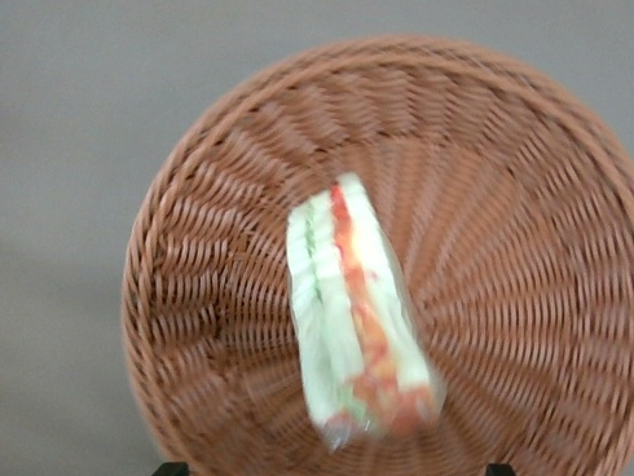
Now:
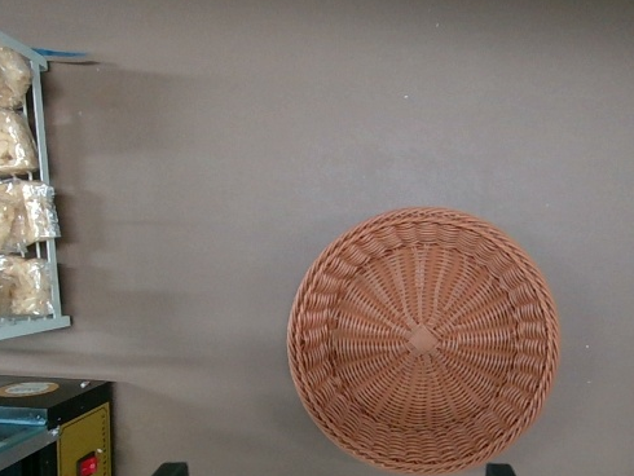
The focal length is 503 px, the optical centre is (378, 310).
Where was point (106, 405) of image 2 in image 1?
out of view
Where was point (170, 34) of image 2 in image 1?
out of view
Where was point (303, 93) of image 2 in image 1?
out of view
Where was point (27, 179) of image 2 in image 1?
out of view
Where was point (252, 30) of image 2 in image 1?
out of view
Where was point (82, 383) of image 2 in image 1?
out of view
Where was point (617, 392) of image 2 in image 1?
out of view
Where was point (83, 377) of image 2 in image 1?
out of view
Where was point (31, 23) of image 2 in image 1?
out of view
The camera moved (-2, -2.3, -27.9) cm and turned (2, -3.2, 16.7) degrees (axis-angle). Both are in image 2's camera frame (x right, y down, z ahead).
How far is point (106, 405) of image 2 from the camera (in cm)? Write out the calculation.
Same point in image 1: out of view, so can't triangulate
Depth: about 59.9 cm
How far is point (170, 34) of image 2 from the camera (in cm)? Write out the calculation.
Same point in image 1: out of view, so can't triangulate
Depth: about 56.9 cm
